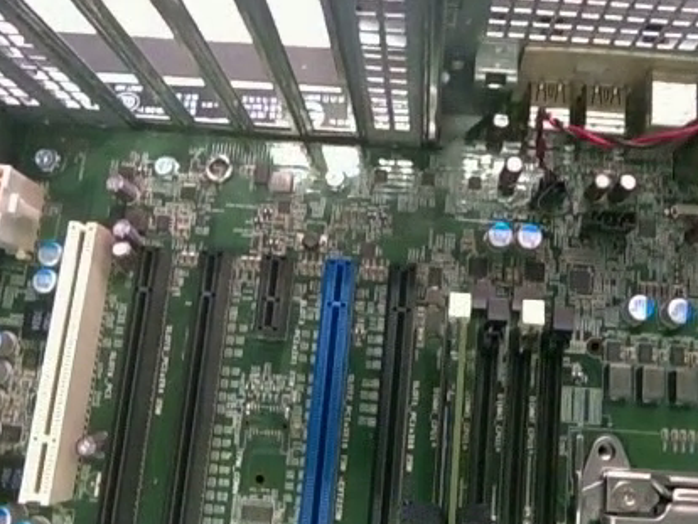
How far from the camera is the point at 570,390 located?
0.667ft

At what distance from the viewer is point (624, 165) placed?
217 mm

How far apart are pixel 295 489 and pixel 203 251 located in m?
0.080

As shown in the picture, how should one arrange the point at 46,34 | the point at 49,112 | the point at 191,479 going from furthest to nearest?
1. the point at 49,112
2. the point at 191,479
3. the point at 46,34

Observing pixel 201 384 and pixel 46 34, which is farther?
pixel 201 384

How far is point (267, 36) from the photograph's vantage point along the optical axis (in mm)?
170

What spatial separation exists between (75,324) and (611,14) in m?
0.180

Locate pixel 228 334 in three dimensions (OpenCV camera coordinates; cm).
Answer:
(-3.8, 2.4, 21.9)

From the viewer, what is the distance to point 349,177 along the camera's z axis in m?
0.227

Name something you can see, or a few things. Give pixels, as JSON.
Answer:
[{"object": "ram", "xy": [457, 425]}]

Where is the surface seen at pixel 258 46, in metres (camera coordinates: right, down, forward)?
(-0.023, -0.056, 0.176)

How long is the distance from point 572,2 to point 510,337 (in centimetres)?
9.9

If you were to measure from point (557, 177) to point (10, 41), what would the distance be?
159mm

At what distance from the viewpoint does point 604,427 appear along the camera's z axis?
0.200 meters

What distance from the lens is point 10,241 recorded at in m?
0.220

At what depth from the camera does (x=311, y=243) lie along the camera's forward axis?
22.0cm

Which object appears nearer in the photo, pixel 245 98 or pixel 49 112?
pixel 245 98

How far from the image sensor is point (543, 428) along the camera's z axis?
200mm
